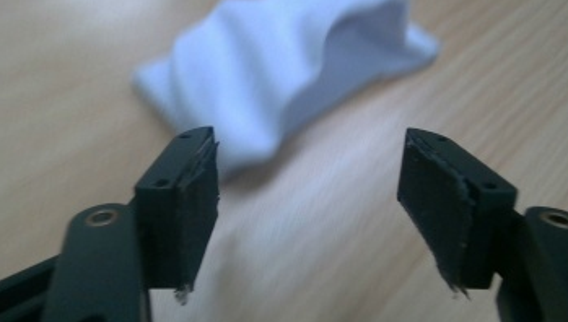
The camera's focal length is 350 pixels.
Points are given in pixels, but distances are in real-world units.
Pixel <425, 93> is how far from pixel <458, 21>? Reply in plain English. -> 5.9 centimetres
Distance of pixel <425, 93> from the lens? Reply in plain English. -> I'd estimate 17.4 centimetres.
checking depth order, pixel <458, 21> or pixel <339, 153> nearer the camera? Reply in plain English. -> Closer: pixel <339, 153>
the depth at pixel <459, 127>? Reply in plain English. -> Maybe 16.6 centimetres.
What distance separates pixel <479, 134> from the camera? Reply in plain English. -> Roughly 16.5 centimetres from the viewpoint.
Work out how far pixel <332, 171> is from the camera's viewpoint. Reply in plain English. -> Looks like 15.1 centimetres.
